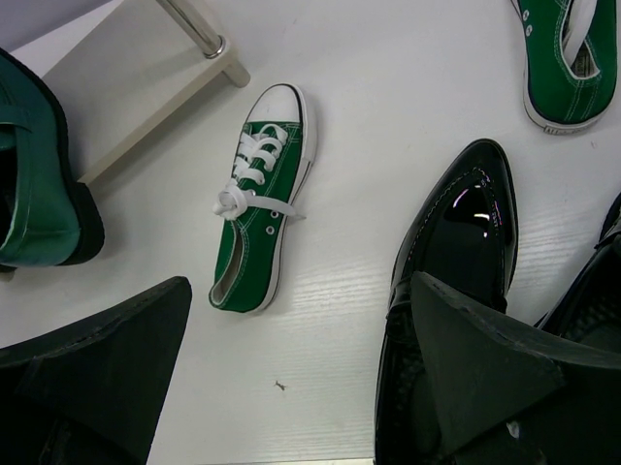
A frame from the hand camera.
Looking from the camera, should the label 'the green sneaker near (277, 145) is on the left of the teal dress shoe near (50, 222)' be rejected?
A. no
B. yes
B
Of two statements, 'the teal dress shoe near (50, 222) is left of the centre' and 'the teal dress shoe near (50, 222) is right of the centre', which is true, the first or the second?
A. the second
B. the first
B
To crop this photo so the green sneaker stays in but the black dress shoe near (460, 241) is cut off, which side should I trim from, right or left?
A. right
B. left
A
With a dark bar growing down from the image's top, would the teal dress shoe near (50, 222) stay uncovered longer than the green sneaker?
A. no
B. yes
B
